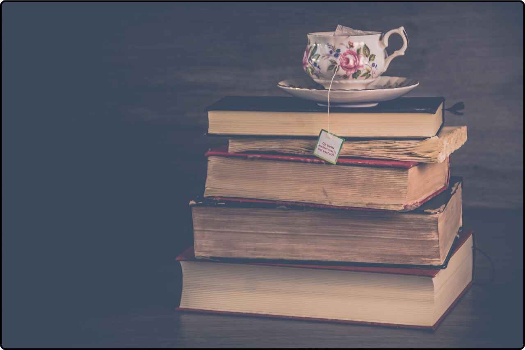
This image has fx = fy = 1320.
Camera-to-tea bag string range in meters? Just the number.
1.29

In this image, is the spot at (101, 123) over 1 metre away from the camera?
yes

depth from camera for the saucer @ (350, 95)
Answer in meters. Just the number.
1.29

What distance is there between the teacup @ (350, 58) and the bottom book @ (329, 288) in meters? Just the number.
0.23

How far from the spot at (234, 138) is the tea bag string @ (328, 93) in meters? Just the number.
0.11

Which is the more faraway one, the spot at (280, 10) or the bottom book @ (329, 288)?
spot at (280, 10)

